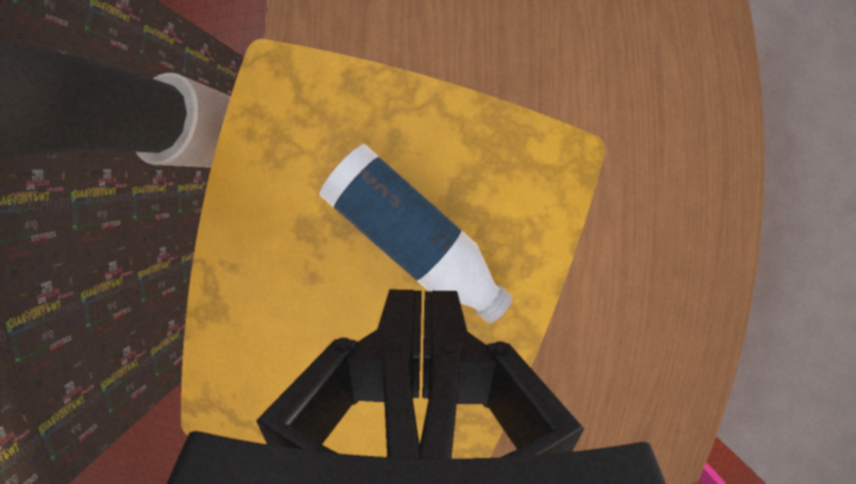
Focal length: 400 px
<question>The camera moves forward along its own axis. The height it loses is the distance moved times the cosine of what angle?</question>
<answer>8 degrees</answer>
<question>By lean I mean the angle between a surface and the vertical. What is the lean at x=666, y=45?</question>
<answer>90 degrees</answer>
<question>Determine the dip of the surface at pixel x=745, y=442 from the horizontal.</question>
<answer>90 degrees</answer>
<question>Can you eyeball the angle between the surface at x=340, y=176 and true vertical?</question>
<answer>86 degrees</answer>
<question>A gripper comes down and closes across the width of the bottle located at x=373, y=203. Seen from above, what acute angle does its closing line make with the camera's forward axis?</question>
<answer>42 degrees</answer>
